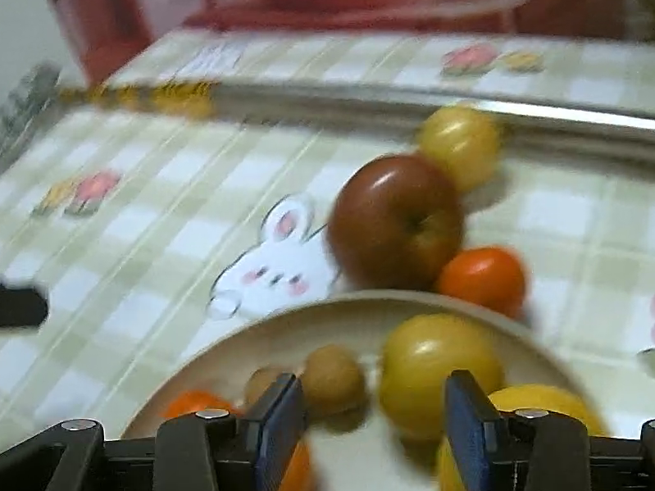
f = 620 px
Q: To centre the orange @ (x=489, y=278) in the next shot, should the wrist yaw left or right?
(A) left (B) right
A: (B) right
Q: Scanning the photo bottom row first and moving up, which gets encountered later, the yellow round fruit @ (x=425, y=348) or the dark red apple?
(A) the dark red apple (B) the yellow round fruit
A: (A) the dark red apple
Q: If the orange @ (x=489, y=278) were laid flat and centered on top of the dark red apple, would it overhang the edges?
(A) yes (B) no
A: (B) no
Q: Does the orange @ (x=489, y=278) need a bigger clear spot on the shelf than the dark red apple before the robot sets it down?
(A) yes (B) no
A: (B) no
